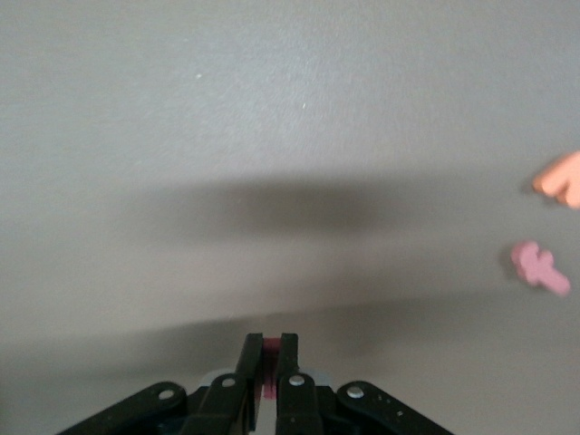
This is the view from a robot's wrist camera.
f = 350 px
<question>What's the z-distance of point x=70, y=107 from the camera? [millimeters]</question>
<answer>Its depth is about 164 millimeters.</answer>
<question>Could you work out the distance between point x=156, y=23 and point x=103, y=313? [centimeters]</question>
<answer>Best guess: 14.6 centimeters.</answer>
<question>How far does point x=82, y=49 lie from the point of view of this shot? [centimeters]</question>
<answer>Roughly 15.9 centimeters from the viewpoint.</answer>
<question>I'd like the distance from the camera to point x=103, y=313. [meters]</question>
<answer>It's 0.184 meters away.</answer>
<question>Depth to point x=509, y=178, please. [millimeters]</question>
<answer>I'd estimate 173 millimeters.</answer>
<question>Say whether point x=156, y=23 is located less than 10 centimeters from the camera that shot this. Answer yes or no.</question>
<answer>No.</answer>
